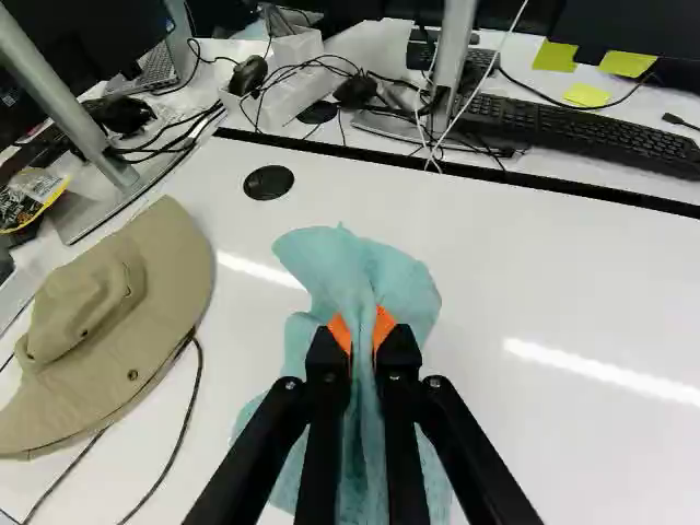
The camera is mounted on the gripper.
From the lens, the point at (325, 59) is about 22.3 in away.
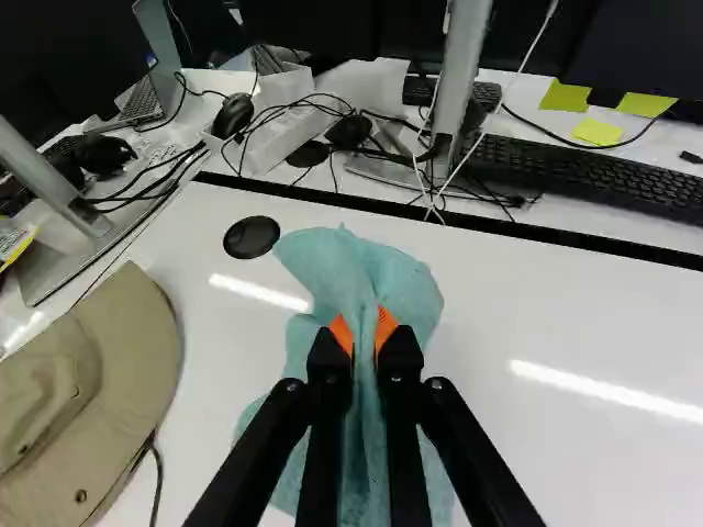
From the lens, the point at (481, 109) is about 20.0 in away.
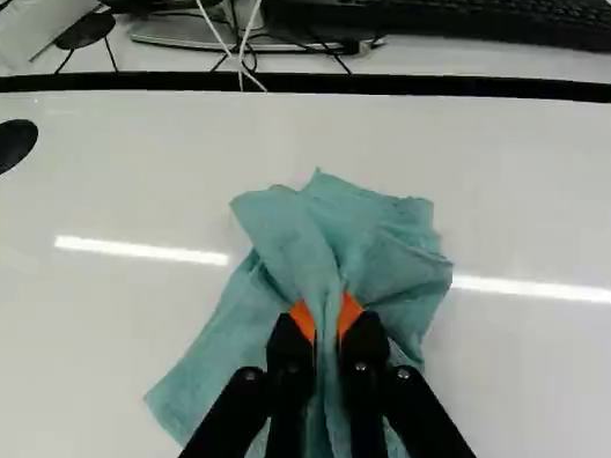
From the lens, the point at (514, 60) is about 12.7 in away.
